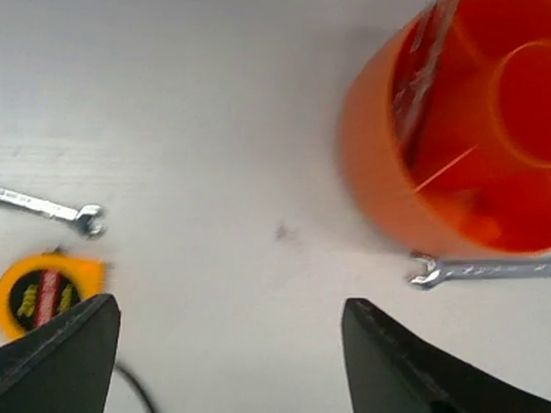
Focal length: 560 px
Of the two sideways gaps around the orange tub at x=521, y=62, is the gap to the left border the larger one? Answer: yes
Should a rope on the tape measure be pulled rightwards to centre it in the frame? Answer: yes
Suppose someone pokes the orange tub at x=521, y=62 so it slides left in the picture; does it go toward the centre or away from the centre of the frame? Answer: toward the centre
